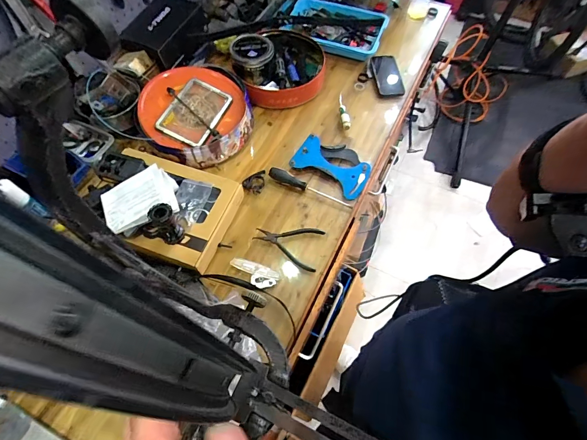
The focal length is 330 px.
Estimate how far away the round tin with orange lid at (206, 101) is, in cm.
85.7
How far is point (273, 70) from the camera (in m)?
0.959
